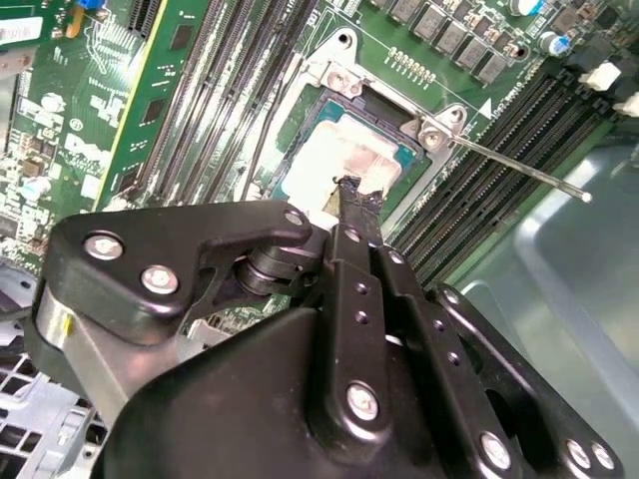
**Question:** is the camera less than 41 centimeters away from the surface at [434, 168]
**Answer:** Yep.

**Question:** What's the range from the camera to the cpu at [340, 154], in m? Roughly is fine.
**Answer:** 0.17 meters.

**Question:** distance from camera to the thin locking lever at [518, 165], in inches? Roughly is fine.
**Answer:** 5 inches.

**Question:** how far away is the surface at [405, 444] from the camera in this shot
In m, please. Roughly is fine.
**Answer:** 0.07 meters.

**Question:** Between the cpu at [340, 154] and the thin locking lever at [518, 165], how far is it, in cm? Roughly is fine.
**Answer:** 7 centimeters.

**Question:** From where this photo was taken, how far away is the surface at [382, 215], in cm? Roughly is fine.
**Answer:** 19 centimeters.

